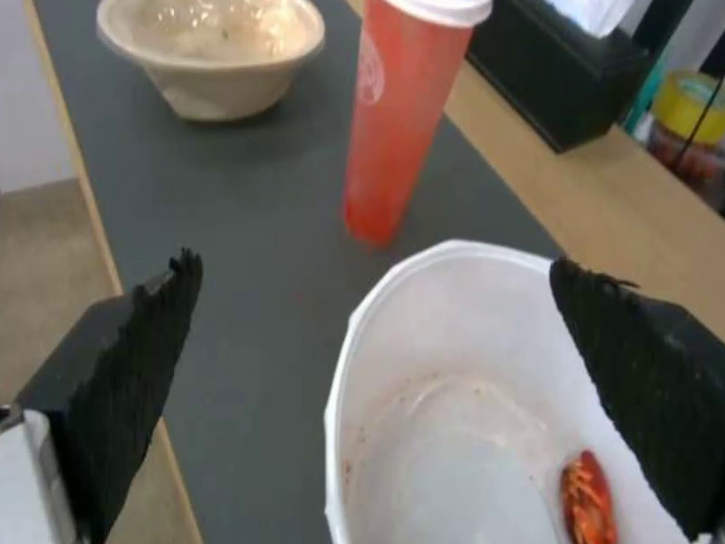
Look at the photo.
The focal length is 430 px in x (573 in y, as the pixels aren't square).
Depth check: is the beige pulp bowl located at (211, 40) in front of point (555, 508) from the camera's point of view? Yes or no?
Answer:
No
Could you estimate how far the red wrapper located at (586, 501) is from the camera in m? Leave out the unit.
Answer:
0.287
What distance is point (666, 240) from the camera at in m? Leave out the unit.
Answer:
0.509
